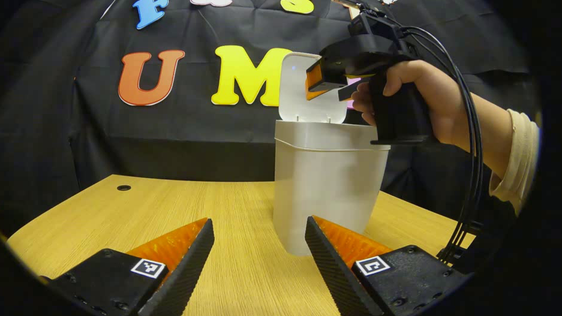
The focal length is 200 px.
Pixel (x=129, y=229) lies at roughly 288 millimeters from the camera.
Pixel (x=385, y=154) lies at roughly 293 millimeters from the camera.
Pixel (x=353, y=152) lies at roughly 271 millimeters from the camera.
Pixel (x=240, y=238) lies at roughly 359 millimeters from the camera.
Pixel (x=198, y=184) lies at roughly 639 millimeters from the camera.
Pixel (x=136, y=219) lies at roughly 332 millimeters from the camera.
